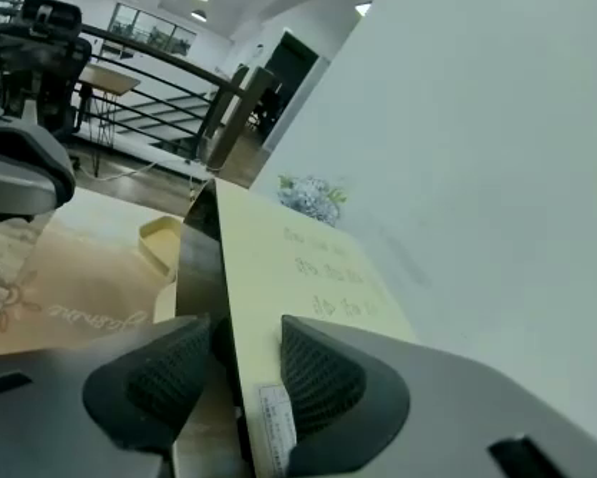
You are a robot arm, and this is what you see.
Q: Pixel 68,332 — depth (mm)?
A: 192 mm
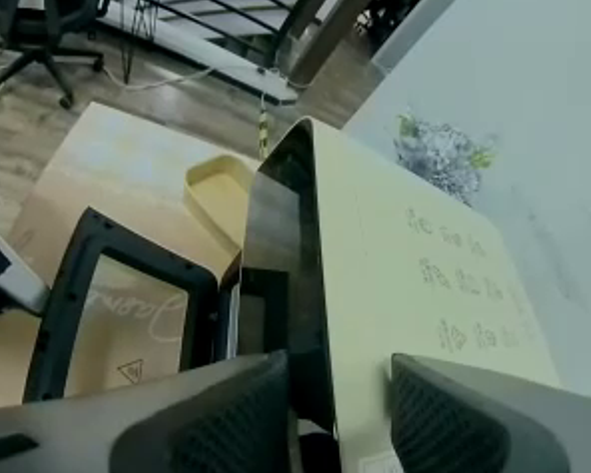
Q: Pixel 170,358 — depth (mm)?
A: 322 mm
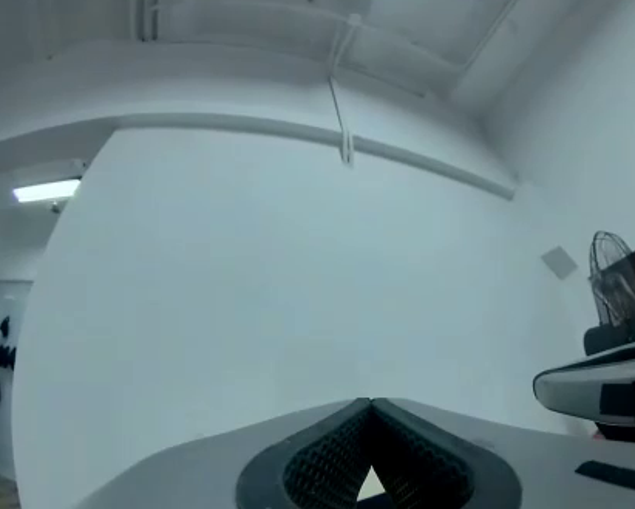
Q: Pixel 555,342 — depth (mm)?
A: 725 mm
